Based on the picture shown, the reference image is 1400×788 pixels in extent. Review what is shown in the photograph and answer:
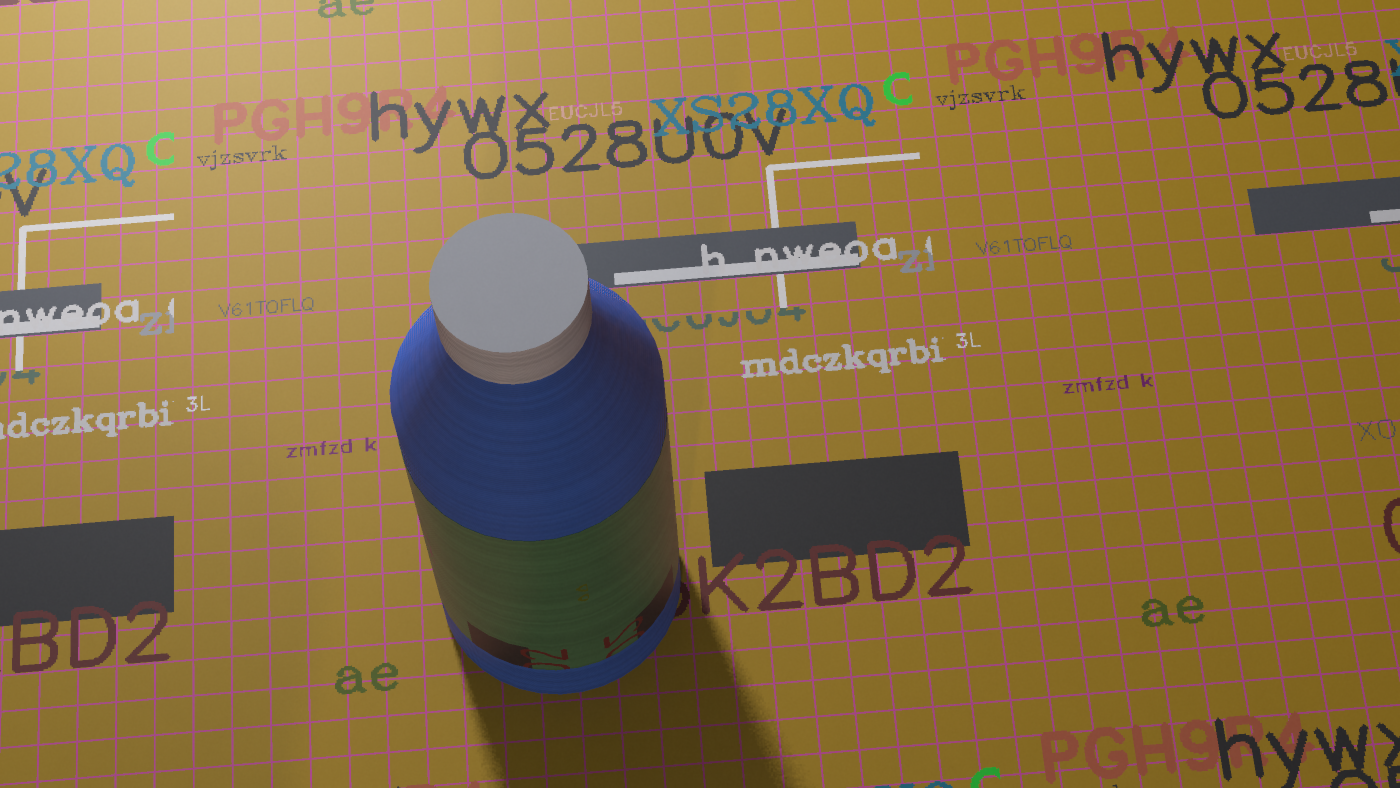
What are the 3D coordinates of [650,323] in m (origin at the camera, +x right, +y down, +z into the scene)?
(-0.012, -0.017, 0.726)

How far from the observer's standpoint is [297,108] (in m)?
0.757

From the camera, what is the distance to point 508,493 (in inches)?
23.35

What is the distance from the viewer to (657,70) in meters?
0.759

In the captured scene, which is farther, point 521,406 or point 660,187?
point 660,187

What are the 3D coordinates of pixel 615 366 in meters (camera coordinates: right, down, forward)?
(-0.016, -0.005, 0.591)

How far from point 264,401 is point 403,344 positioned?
118 millimetres

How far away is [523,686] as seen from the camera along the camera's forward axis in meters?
0.683

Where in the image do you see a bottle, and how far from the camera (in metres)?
(539,459), 0.588 metres

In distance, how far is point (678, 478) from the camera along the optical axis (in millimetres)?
708

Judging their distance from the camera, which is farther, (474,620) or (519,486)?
(474,620)

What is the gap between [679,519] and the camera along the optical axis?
0.703 meters

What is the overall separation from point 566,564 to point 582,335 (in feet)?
0.215

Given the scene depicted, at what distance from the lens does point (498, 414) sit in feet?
1.910

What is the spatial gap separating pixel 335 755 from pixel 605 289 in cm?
13.8

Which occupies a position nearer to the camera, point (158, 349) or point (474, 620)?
point (474, 620)

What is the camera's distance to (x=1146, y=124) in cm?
74.8

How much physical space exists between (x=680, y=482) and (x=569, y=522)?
0.106 meters
